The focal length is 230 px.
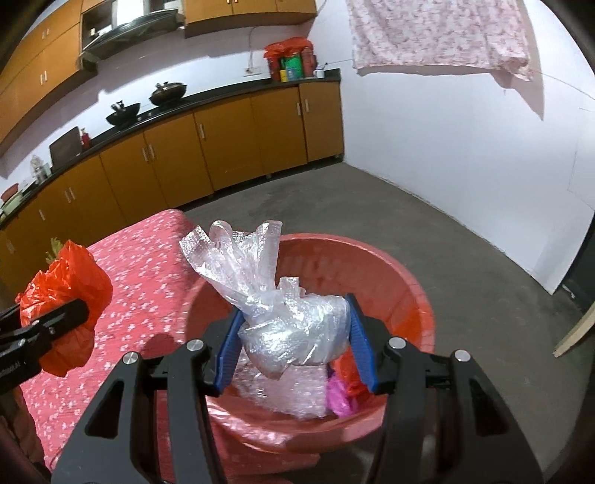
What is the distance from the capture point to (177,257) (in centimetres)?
33.7

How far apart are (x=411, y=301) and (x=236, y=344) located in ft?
0.68

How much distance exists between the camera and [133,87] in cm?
125.9

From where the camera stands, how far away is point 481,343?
1.771 ft

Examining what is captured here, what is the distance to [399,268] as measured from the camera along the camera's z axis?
0.862 feet

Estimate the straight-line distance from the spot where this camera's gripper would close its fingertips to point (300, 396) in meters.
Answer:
0.19

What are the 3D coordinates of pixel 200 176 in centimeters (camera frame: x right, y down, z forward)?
(-71.1, -48.2, 152.0)

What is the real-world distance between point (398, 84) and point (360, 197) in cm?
80.0

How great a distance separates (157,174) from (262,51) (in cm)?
148.3

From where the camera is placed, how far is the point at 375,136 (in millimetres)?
1480

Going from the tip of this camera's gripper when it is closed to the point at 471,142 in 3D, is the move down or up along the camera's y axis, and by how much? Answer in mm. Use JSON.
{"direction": "up", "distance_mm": 533}

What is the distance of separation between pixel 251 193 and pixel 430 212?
1252 mm

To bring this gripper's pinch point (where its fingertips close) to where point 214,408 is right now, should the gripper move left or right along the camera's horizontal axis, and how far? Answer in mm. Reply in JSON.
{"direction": "left", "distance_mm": 68}

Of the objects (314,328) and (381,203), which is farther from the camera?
(381,203)

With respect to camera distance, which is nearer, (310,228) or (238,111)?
(310,228)

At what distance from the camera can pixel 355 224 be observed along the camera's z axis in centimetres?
120.0

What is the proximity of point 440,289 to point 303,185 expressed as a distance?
118.5 cm

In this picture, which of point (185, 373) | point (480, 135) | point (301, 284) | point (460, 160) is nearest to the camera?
point (185, 373)

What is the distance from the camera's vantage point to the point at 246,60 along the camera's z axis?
1.58m

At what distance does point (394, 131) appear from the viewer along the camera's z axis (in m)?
1.29

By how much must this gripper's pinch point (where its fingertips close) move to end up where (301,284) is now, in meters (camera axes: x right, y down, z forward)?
(0.006, 0.031, 0.237)

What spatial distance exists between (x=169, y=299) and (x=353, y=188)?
146.7 cm

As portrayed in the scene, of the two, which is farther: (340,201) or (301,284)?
(340,201)

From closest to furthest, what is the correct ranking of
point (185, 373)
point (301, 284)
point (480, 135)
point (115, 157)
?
point (185, 373) → point (301, 284) → point (480, 135) → point (115, 157)

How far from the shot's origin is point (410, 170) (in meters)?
1.31

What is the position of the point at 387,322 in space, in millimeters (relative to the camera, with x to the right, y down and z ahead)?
(122, 110, 282)

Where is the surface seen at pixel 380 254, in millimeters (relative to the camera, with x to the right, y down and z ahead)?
(108, 16, 285)
